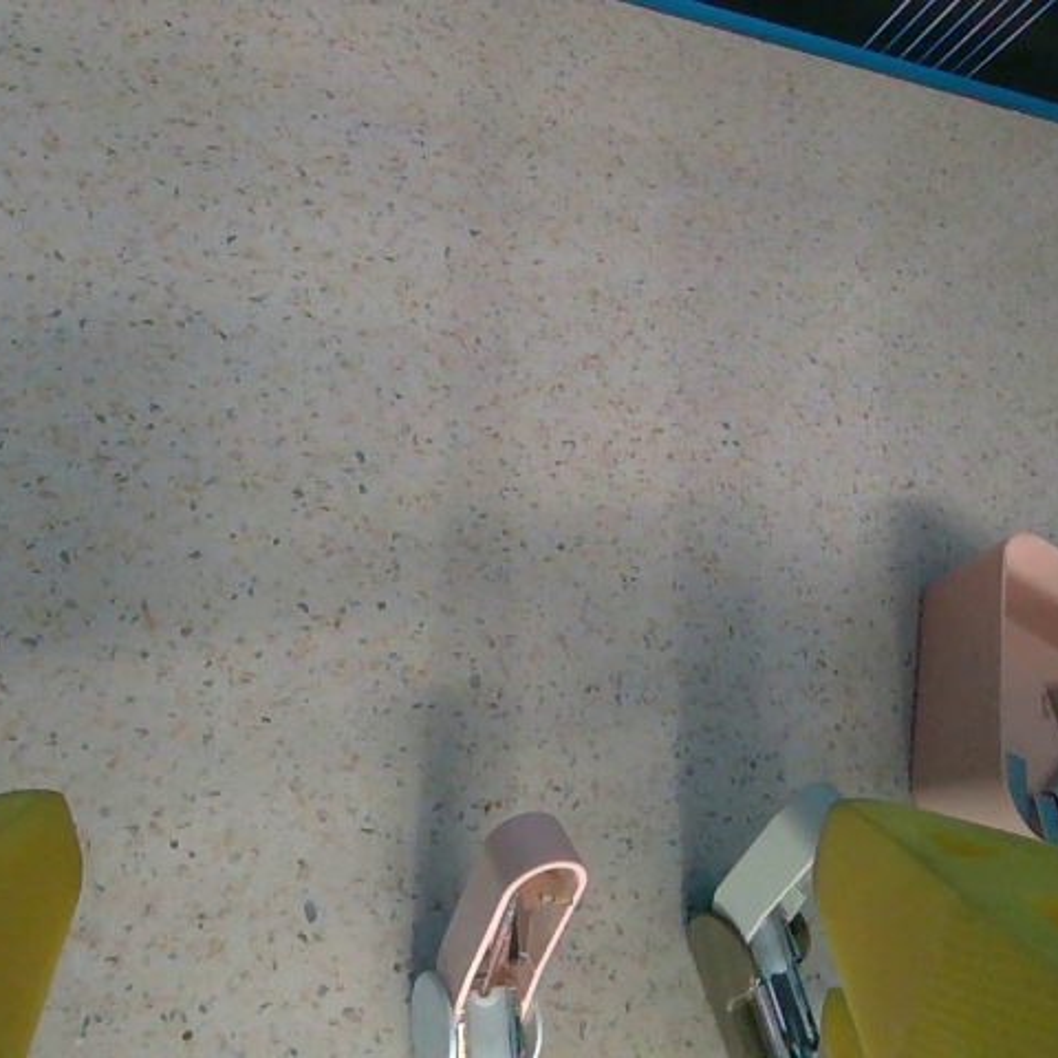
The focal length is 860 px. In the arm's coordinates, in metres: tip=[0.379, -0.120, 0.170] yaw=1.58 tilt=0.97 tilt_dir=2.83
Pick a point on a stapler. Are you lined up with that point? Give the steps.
Stapler: pixel (521, 904)
Where the gripper would land if lowered straight down: (197, 886)
Offset right in the picture ≈ 0.067 m
Offset up in the picture ≈ -0.004 m
Picture right, in the arm's axes = (cos(yaw), sin(yaw)) = (cos(1.58), sin(1.58)) = (-0.009, 1.000)
Picture up, in the arm's axes = (-sin(yaw), cos(yaw)) = (-1.000, -0.009)
Move = offset right × picture right + offset up × picture up = 0.067 × (-0.009, 1.000) + (-0.004) × (-1.000, -0.009) = (0.003, 0.067) m
Target = tip + move = (0.379, -0.120) + (0.003, 0.067) = (0.382, -0.053) m
Distance to move = √(0.003² + 0.067²) = 0.067 m
Lined up (within 0.02 m)? 0.067 ≥ 0.02, so no
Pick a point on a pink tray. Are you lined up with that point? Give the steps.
Pink tray: pixel (973, 662)
Where the gripper would land if lowered straight down: (197, 886)
Offset right in the picture ≈ 0.279 m
Offset up in the picture ≈ 0.083 m
Picture right, in the arm's axes = (cos(yaw), sin(yaw)) = (cos(1.58), sin(1.58)) = (-0.009, 1.000)
Picture up, in the arm's axes = (-sin(yaw), cos(yaw)) = (-1.000, -0.009)
Move = offset right × picture right + offset up × picture up = 0.279 × (-0.009, 1.000) + 0.083 × (-1.000, -0.009) = (-0.086, 0.278) m
Target = tip + move = (0.379, -0.120) + (-0.086, 0.278) = (0.293, 0.158) m
Distance to move = √((-0.086)² + 0.278²) = 0.291 m
Lined up (within 0.02 m)? 0.291 ≥ 0.02, so no
